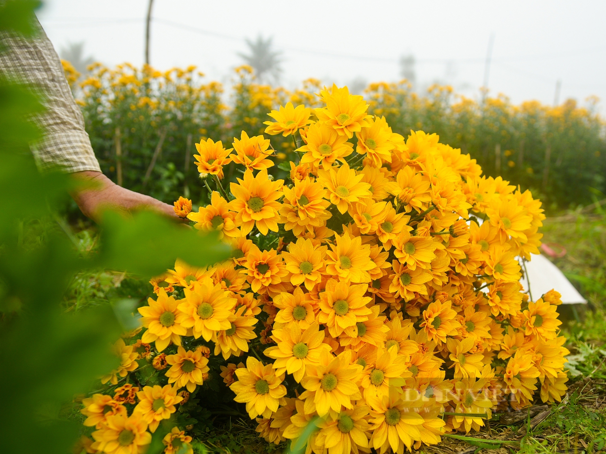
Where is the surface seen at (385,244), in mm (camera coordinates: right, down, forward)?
(215, 46, 1162)

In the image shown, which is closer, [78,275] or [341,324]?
[341,324]

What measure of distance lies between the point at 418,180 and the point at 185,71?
357 cm

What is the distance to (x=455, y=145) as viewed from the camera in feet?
19.5

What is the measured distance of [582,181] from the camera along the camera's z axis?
6297mm

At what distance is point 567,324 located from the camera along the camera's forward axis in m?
2.37

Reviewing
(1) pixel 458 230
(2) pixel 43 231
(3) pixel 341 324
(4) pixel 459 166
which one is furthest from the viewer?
(2) pixel 43 231

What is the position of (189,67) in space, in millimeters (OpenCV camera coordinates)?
(-1056, -1491, 4165)

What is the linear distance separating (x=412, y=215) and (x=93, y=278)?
1776 mm

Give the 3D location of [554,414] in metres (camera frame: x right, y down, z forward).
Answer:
(0.74, 0.55, 1.33)

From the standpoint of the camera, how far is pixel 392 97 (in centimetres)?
525

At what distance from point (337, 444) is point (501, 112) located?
21.3 feet

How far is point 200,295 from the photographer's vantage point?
101 centimetres

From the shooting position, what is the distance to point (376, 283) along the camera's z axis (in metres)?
1.24

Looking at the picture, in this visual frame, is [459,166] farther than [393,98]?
No

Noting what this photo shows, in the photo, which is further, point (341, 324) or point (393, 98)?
point (393, 98)

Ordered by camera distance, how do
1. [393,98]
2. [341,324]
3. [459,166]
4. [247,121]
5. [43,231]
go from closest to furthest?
[341,324]
[459,166]
[43,231]
[247,121]
[393,98]

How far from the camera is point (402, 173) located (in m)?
1.23

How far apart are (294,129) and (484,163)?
5542 millimetres

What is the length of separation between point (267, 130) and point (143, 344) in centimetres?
66

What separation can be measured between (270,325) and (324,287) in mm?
189

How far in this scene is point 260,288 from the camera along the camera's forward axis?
43.1 inches

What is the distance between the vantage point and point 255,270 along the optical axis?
3.54 ft
